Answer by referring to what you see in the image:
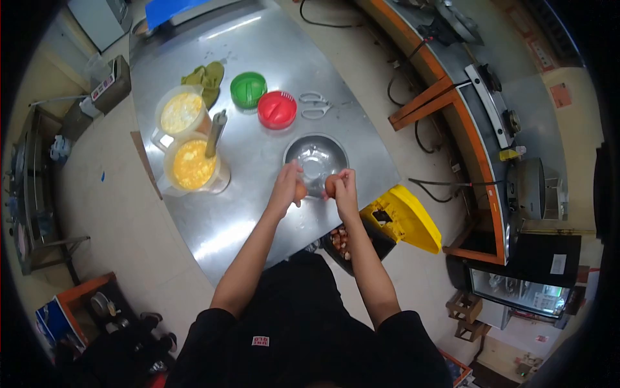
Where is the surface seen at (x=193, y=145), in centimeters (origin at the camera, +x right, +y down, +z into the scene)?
(-25.9, -10.8, 40.2)

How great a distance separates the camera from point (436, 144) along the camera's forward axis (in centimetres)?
167.1

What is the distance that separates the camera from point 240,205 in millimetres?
587

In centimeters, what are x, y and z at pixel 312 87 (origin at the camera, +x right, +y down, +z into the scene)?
(2.6, -37.9, 65.1)

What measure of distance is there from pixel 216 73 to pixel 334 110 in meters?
0.452

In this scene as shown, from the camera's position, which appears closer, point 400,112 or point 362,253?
point 362,253

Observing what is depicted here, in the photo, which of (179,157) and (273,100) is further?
(273,100)

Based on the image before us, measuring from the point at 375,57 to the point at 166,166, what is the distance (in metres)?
2.060

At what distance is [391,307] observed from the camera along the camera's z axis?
0.378 meters

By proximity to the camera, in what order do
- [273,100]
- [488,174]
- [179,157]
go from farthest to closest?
1. [488,174]
2. [273,100]
3. [179,157]

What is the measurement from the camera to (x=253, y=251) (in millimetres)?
382

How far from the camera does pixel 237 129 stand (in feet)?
1.974

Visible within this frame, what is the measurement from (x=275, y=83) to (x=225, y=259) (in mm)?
616

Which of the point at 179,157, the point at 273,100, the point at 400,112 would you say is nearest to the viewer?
the point at 179,157

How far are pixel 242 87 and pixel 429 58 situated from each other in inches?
46.42

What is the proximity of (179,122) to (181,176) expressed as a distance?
0.131 m

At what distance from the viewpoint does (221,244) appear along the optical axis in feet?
1.845

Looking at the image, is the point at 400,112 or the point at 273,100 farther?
the point at 400,112

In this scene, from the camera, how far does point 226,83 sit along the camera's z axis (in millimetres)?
596

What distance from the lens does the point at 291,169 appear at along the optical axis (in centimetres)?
45.2

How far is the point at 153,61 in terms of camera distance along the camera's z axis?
20.46 inches

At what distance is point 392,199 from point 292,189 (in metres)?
0.700

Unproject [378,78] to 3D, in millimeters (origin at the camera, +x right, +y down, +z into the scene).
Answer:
(714, -1123, 1636)
